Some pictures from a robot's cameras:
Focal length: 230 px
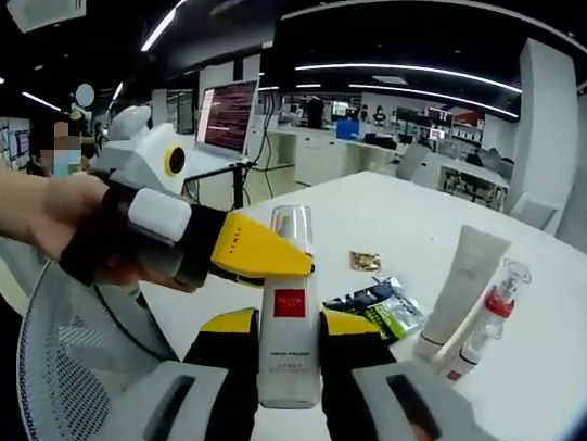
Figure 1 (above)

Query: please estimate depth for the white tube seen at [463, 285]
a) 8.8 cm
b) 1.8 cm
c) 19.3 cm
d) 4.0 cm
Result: c
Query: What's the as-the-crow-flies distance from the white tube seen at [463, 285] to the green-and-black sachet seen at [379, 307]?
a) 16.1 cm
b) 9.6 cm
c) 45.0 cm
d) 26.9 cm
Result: a
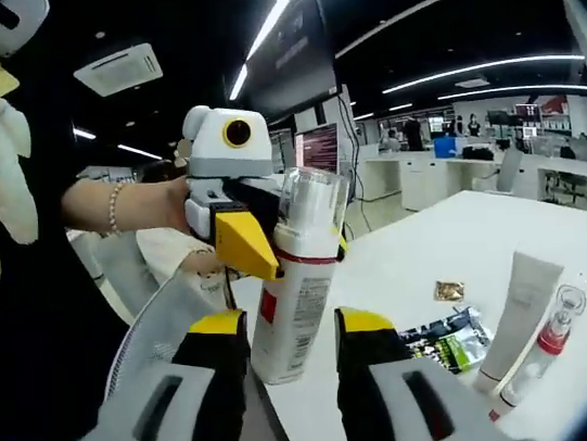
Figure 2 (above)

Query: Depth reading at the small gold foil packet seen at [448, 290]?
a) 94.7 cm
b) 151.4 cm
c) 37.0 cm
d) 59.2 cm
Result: c
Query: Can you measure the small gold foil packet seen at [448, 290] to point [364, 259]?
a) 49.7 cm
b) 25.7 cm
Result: b
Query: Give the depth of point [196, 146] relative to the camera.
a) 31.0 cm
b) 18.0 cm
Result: b
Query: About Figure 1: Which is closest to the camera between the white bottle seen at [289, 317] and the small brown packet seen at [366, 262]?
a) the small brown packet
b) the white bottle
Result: b
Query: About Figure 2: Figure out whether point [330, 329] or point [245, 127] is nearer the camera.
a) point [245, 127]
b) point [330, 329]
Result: a
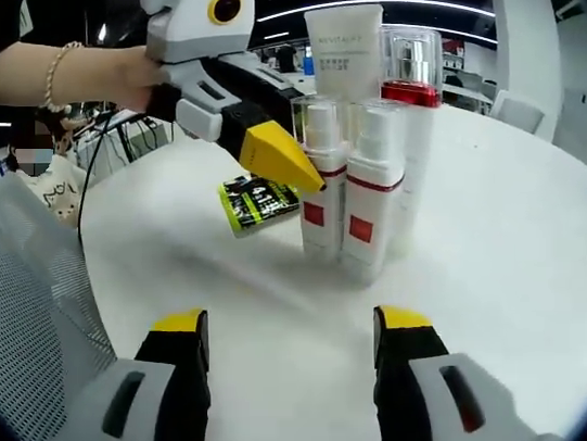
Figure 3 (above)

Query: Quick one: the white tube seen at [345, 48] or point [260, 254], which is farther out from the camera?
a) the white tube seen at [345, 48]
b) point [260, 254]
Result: b
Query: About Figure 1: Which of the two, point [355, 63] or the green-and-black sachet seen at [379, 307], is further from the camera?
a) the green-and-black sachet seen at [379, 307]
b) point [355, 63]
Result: b
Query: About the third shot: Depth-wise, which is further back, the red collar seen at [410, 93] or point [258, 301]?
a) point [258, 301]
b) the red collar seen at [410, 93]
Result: a
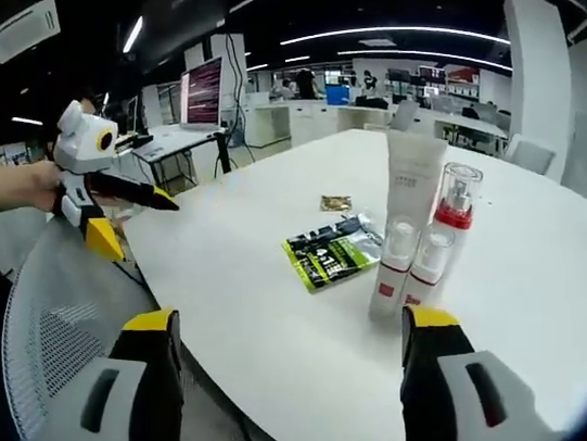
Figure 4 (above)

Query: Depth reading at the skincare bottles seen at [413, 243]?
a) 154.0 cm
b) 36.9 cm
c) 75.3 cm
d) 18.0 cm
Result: d
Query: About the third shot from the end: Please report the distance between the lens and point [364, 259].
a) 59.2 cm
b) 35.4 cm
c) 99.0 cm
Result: a
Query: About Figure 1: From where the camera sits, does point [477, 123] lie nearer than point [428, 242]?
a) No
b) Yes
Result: a
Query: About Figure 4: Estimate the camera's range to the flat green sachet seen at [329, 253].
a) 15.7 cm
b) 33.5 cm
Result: b
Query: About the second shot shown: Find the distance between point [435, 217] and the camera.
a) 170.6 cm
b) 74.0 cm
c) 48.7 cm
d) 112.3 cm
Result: b
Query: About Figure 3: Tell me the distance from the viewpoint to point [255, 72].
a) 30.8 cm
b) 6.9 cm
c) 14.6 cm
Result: c
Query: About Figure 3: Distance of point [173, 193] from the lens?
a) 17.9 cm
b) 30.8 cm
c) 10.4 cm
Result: b
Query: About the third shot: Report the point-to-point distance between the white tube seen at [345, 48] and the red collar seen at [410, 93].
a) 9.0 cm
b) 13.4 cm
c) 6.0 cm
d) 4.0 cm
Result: c
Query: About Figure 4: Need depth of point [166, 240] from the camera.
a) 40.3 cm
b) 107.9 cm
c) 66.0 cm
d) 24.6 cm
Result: a
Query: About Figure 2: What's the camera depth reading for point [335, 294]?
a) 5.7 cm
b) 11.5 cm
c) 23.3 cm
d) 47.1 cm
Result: d
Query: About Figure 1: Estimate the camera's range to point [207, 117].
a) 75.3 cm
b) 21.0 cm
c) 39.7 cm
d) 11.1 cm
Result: a
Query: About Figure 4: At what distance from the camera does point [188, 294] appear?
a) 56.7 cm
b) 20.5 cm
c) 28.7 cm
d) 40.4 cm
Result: c
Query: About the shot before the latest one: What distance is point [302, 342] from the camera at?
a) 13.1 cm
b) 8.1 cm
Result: a
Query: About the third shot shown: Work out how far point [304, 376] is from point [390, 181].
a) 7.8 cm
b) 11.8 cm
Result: b
